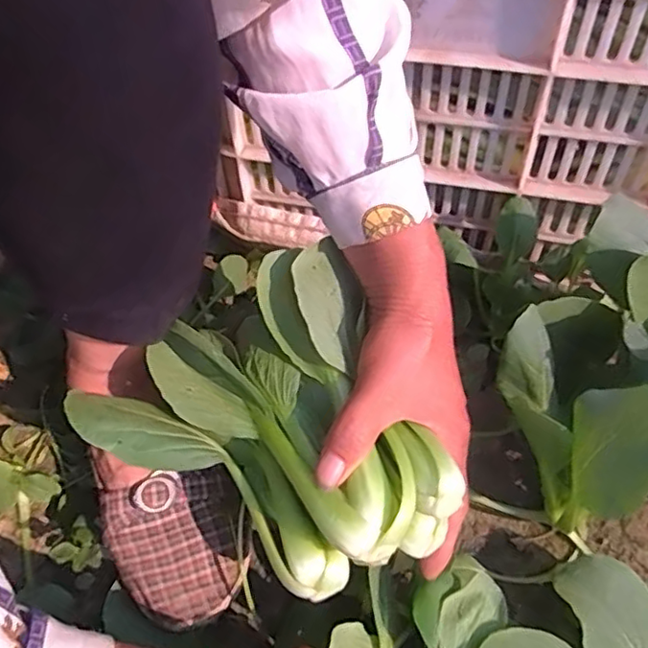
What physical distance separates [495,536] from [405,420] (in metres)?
0.155

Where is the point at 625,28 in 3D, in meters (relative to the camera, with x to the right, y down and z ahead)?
(0.183, -0.180, 0.367)

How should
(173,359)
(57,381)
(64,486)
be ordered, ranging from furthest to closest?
(57,381) → (64,486) → (173,359)

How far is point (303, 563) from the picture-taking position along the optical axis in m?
0.303

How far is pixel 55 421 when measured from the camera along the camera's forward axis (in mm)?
477

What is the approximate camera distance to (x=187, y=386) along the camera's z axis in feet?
1.102

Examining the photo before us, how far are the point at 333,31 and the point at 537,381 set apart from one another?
0.711 feet

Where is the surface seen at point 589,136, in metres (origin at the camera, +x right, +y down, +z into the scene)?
(0.180, -0.127, 0.410)

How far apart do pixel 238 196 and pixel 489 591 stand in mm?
360

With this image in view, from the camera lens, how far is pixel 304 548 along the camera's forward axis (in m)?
0.304

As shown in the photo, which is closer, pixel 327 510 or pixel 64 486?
pixel 327 510

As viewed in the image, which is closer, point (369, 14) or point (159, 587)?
point (369, 14)

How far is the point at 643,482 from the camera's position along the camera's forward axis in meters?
0.272

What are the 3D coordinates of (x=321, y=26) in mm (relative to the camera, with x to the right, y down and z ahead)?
(-1, -142, 287)

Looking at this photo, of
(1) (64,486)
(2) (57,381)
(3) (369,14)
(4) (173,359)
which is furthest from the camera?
(2) (57,381)

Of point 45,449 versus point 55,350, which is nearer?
point 45,449

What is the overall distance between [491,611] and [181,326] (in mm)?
229

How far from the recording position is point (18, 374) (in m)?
0.518

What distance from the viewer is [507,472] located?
1.400ft

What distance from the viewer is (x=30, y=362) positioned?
0.524 m

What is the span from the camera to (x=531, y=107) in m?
0.414

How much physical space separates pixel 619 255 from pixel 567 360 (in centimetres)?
7.5
